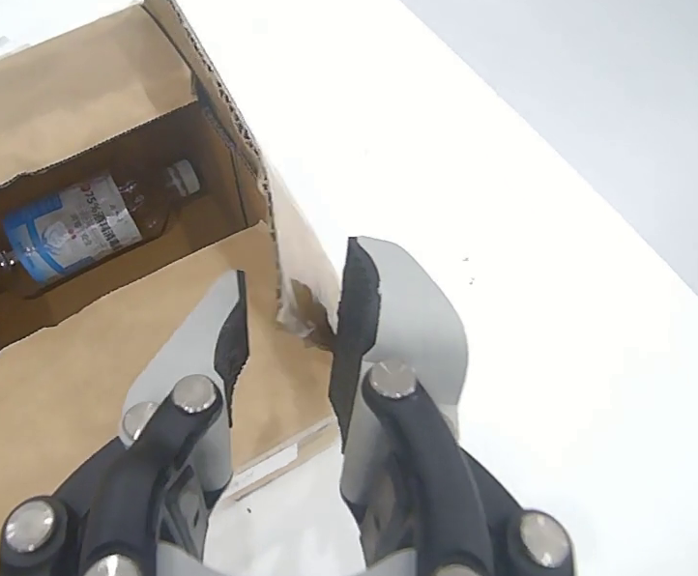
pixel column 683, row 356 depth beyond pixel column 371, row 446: 30 cm.
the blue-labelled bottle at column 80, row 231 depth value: 34 cm.
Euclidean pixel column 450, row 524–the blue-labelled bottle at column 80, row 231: 36 cm.
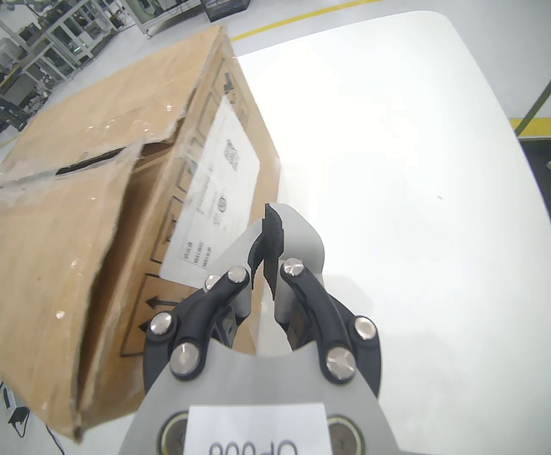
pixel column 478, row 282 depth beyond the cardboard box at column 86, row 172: 3 cm.
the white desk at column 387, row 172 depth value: 22 cm.
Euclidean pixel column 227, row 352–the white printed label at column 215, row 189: 10 cm.
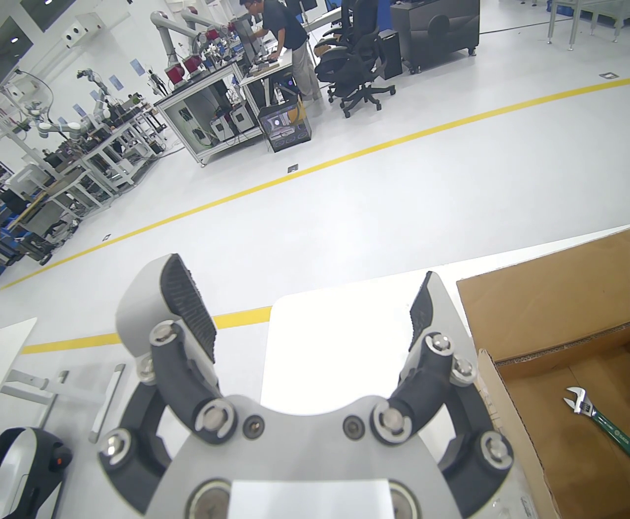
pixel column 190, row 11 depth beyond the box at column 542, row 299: 238 cm.
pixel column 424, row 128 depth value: 205 cm.
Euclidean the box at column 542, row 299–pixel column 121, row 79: 844 cm.
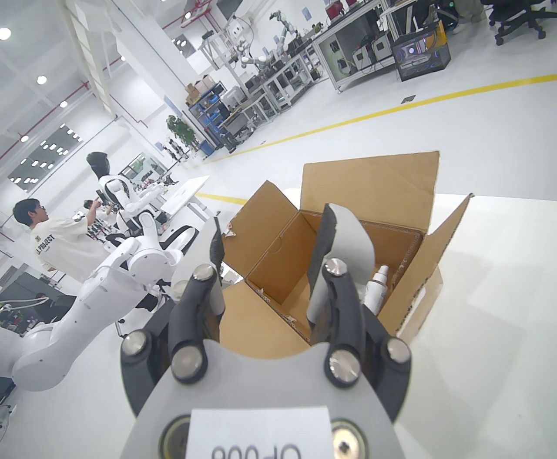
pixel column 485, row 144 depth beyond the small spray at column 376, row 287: 78 cm.
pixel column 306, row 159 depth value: 260 cm.
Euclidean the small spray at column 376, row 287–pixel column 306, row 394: 43 cm.
